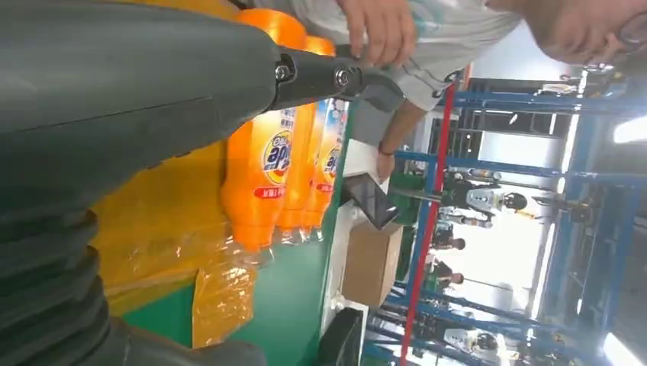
Need depth of the spot at [433, 90] from the camera.
Answer: 86.9 centimetres
Does the gap between the lens and the spot at [403, 130] exceed 150 centimetres?
Answer: no
Let me know the depth of the spot at [455, 15].
Answer: 62.5 centimetres
Estimate the distance from the camera to the spot at [281, 32].
Answer: 34.6 centimetres
Tell me how far into the scene the spot at [407, 114] sits, measured from the camera.
Answer: 93.5 centimetres
Range to the spot at [229, 149]?
Answer: 37.0 centimetres
Estimate the real-world distance between the spot at [403, 130] and the spot at [229, 149].
Answer: 70.7 centimetres
